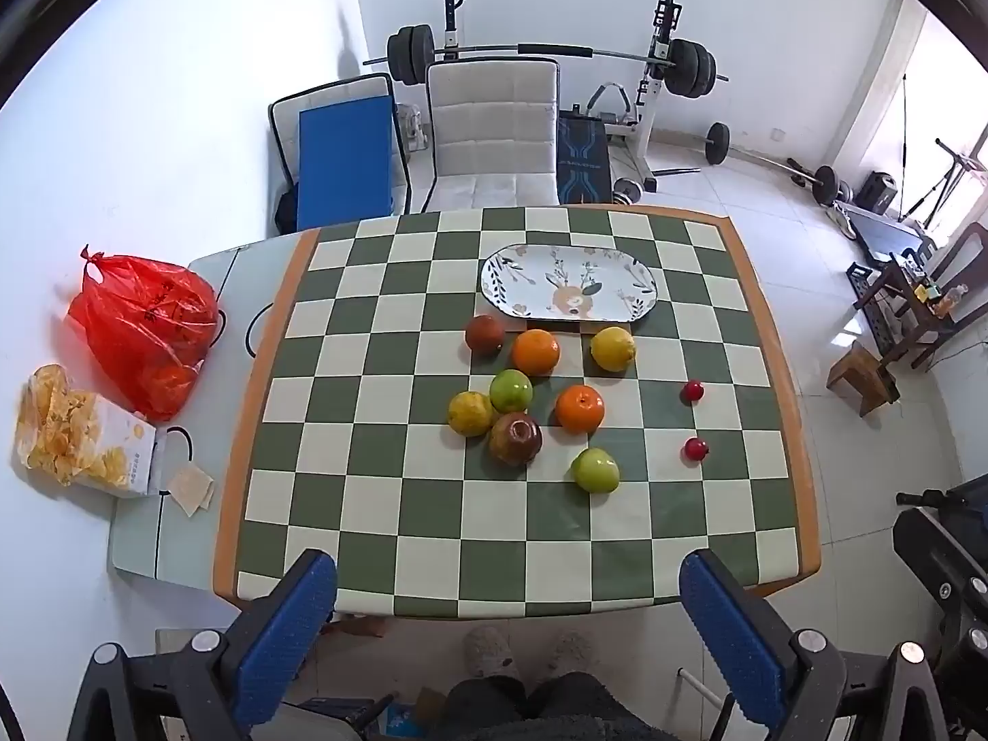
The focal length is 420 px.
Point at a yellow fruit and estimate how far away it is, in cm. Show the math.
Position in the image: (611, 346)
Opposite edges: (597, 332), (628, 364)
Apparent size = sqrt((628 - 597)**2 + (364 - 332)**2) = 45 px
Physical size ~ 6.0 cm
Depth = focal length * physical size / apparent size = 420 * 6.0 / 45 = 56.0 cm
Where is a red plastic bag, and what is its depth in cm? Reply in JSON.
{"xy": [172, 331], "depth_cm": 48.8}
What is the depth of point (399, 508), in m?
0.503
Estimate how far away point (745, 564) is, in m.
0.466
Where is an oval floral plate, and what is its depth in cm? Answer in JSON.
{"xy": [539, 282], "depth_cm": 62.3}
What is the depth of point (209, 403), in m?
0.564
